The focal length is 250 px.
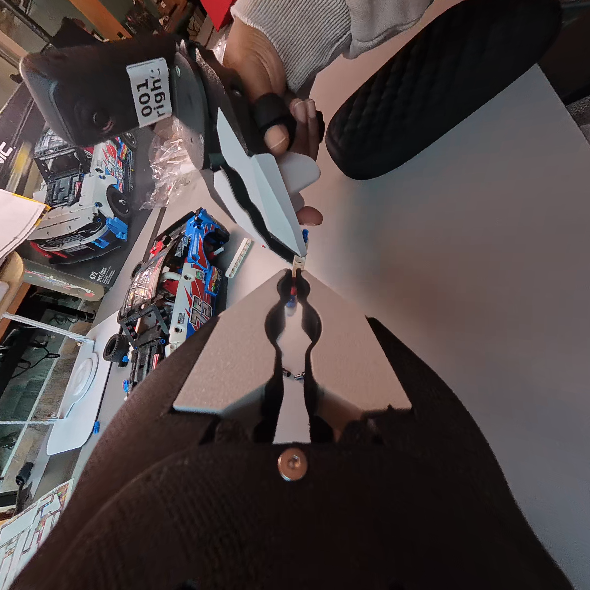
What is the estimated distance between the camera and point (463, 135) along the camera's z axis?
199mm

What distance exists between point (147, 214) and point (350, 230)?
571 mm

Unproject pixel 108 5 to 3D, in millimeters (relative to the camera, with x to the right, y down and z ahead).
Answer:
(-2402, -3740, 3196)

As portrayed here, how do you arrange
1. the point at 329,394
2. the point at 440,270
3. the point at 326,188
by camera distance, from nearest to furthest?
the point at 329,394, the point at 440,270, the point at 326,188

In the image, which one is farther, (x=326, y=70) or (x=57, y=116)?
(x=326, y=70)

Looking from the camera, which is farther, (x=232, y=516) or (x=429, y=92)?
(x=429, y=92)

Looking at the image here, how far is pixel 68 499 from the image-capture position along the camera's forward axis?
32.6cm

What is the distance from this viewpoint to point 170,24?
2.603m

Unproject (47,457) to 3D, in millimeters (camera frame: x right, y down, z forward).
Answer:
(-417, 274, 417)

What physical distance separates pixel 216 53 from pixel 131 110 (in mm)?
499

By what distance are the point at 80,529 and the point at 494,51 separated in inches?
12.93

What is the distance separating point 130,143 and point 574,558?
0.803 metres

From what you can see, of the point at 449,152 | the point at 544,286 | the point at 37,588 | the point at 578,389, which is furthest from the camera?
the point at 449,152

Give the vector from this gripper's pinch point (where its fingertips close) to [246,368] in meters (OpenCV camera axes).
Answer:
(-0.015, 0.037, -0.078)

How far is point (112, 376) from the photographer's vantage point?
39.5 cm

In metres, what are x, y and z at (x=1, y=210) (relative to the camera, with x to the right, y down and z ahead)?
(-0.481, -0.139, 0.405)

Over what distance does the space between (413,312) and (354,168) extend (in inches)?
6.03

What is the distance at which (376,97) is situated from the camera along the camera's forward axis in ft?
0.812

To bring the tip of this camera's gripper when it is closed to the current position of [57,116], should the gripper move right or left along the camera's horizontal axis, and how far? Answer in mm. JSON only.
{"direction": "left", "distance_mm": 137}

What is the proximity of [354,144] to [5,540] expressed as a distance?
26.67 inches

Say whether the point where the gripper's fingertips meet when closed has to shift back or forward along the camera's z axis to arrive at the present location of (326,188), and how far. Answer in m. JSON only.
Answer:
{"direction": "forward", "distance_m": 0.118}

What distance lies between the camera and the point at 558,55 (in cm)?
18.0

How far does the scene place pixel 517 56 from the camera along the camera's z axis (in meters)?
0.182

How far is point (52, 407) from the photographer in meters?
2.434

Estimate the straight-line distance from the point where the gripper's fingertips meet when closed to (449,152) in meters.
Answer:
0.168

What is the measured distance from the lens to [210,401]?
0.216 feet

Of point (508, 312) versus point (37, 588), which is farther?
point (508, 312)
